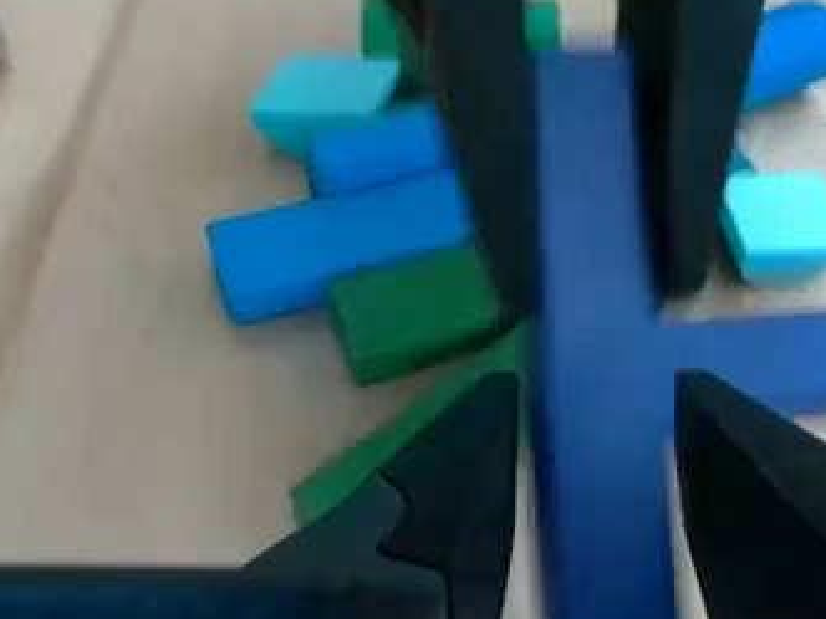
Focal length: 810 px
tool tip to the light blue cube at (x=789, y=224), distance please It's 13.6 centimeters.
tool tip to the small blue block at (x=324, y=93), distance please It's 15.2 centimeters.
